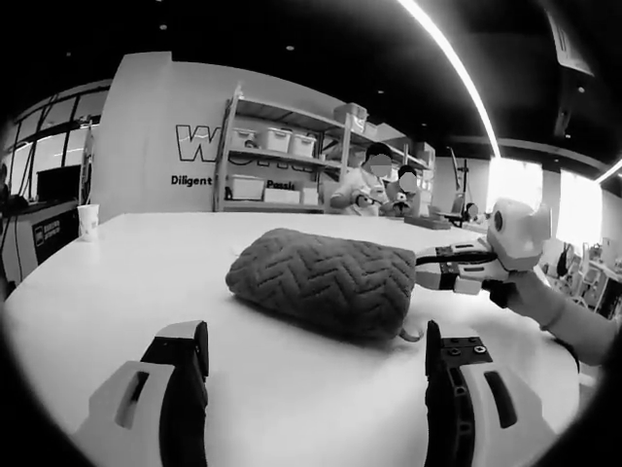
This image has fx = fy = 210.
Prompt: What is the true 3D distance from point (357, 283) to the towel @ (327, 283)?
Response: roughly 2.7 centimetres

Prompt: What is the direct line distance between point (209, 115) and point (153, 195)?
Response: roughly 120.2 centimetres

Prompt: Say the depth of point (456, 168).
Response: roughly 160.4 centimetres

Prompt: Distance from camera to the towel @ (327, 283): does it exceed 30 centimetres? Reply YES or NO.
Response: NO

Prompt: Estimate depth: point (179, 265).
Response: roughly 28.5 centimetres

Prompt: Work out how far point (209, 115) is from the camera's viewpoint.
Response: roughly 204.0 centimetres

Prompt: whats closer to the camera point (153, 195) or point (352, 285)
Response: point (352, 285)

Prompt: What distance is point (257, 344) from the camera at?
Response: roughly 15.6 centimetres

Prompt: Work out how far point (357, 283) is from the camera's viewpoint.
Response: roughly 16.9 centimetres

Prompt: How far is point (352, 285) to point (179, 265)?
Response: roughly 28.1 centimetres

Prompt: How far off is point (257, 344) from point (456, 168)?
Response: roughly 216.4 centimetres

